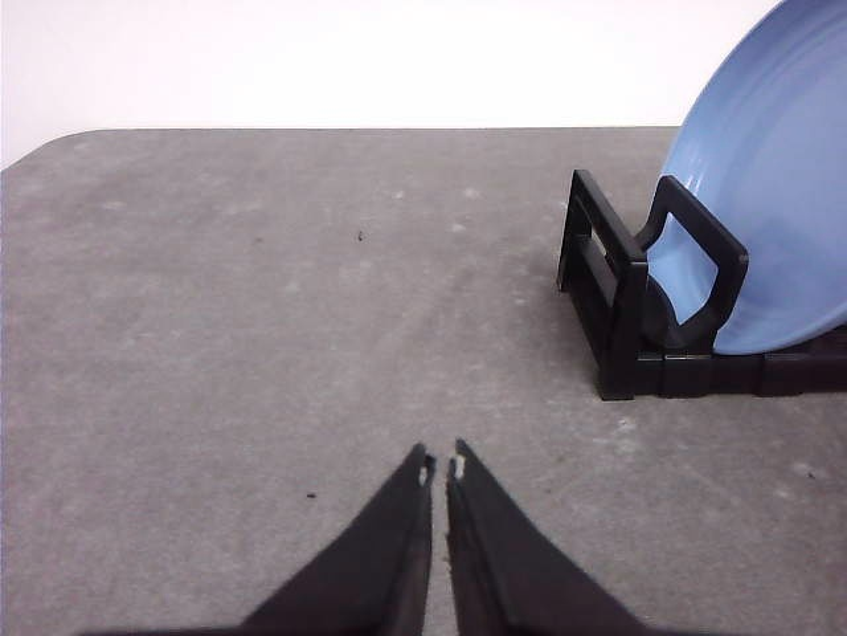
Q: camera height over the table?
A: ~20.4 cm
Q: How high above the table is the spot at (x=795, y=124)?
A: ~10.9 cm
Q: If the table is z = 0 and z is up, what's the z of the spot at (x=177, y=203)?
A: ~0.0 cm
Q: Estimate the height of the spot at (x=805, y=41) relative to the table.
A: ~14.9 cm
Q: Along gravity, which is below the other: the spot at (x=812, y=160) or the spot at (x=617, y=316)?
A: the spot at (x=617, y=316)
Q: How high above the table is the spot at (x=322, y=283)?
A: ~0.0 cm
